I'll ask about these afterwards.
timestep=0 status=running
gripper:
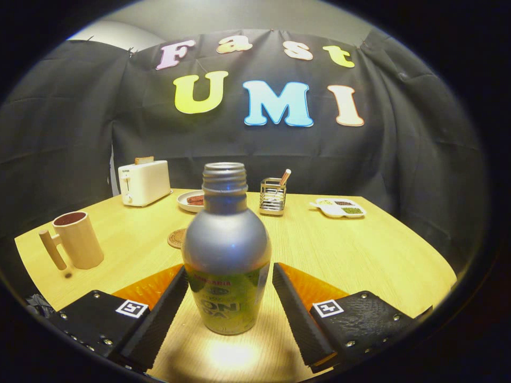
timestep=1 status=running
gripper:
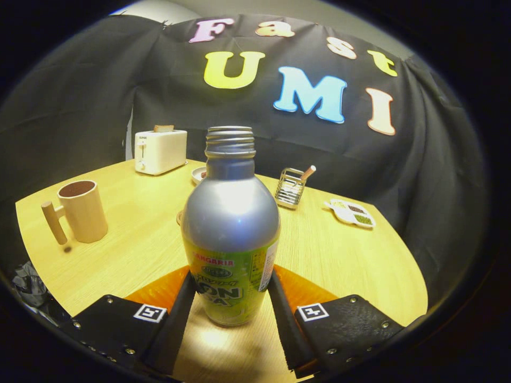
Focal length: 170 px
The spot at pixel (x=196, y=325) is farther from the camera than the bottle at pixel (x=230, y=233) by 4.7 centimetres.
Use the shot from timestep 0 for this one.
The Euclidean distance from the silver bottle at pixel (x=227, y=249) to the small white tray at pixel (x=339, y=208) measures 49.0 centimetres.
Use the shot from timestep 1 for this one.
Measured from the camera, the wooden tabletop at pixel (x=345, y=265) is 27.2 centimetres away.
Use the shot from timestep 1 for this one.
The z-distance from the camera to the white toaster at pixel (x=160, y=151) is 51.2 centimetres.
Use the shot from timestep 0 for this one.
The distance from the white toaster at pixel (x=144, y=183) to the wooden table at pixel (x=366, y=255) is 68.3 centimetres.
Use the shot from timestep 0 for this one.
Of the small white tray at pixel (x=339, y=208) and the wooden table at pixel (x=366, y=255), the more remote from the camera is the small white tray.
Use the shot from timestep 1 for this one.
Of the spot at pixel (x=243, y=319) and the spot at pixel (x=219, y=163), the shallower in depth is the spot at pixel (x=219, y=163).
